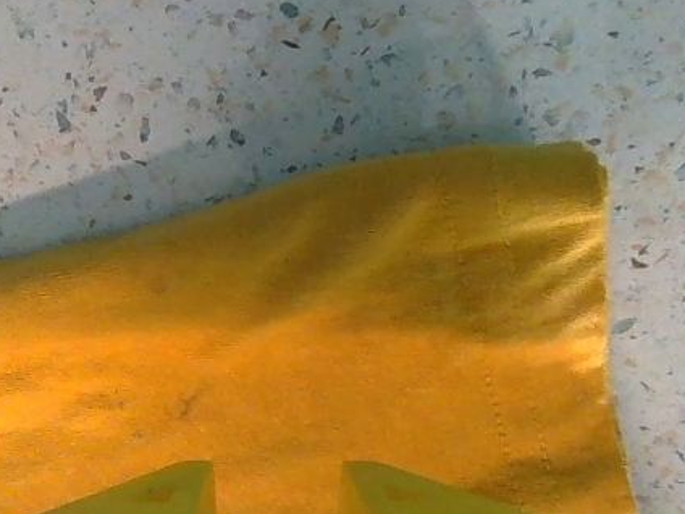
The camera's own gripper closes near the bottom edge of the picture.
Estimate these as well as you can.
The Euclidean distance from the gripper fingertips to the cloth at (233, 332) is 4 centimetres.
